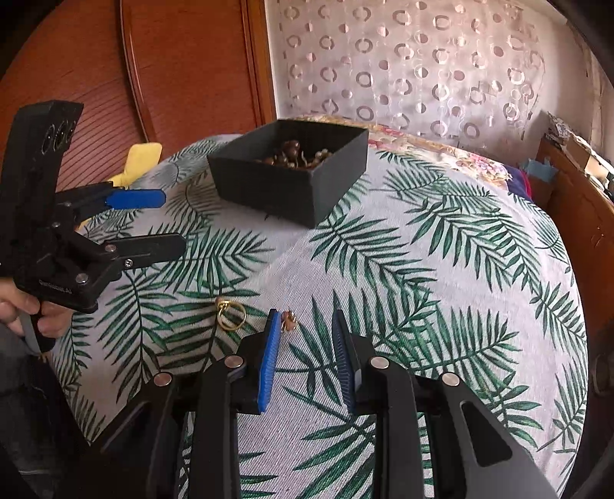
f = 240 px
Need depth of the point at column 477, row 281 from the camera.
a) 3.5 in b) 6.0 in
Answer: b)
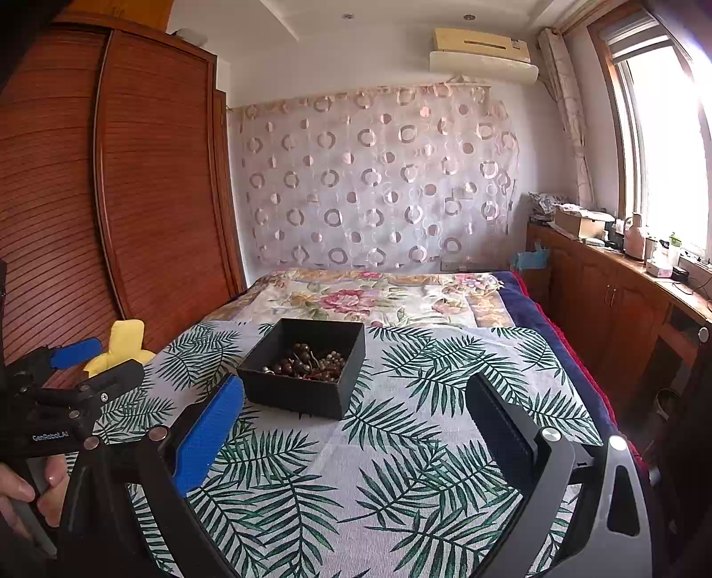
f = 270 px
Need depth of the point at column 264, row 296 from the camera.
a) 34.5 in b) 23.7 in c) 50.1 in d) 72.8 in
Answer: c)
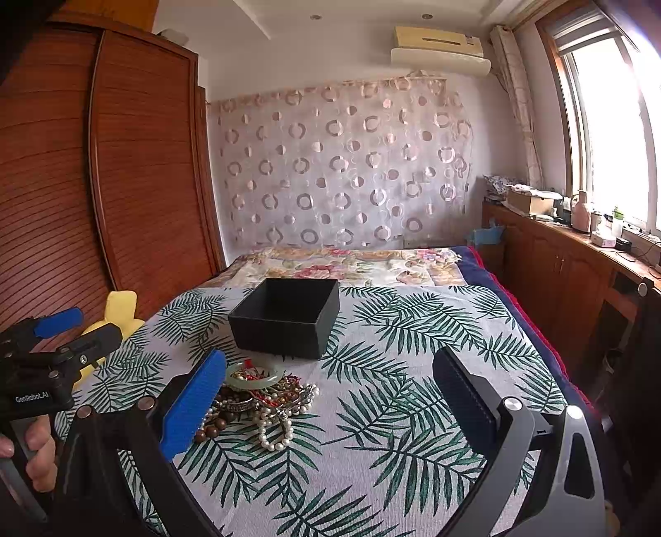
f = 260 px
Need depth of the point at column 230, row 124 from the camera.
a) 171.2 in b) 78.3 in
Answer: b)
